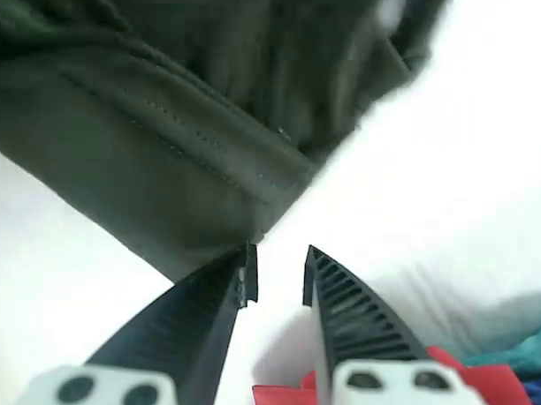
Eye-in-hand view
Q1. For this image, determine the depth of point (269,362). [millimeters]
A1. ~172 mm.

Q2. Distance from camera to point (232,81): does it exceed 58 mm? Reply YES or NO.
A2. YES.

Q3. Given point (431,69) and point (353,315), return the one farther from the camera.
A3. Point (431,69).

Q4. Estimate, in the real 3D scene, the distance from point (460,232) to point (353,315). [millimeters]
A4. ~76 mm.

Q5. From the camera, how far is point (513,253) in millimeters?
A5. ~153 mm.

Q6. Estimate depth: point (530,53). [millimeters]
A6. ~126 mm.

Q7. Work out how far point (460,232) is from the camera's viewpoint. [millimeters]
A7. ~150 mm.

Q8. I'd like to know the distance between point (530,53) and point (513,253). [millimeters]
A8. ~74 mm.

